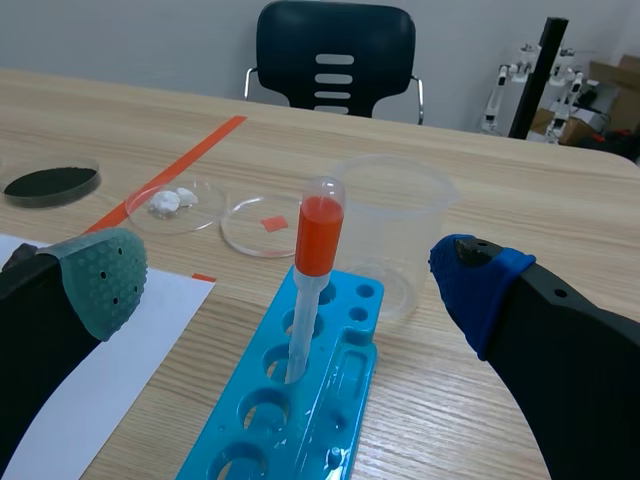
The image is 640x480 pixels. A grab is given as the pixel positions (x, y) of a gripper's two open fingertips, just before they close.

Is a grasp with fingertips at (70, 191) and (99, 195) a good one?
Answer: Yes

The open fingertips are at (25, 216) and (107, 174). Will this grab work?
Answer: Yes

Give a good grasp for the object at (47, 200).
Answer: [[60, 216], [62, 189]]

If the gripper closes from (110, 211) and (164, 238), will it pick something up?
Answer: No

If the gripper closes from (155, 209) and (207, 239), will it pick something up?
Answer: No

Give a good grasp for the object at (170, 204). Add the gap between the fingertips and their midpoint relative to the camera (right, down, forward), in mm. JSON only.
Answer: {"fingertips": [[151, 221], [195, 189]], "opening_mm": 62, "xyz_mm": [-143, -31, 369]}

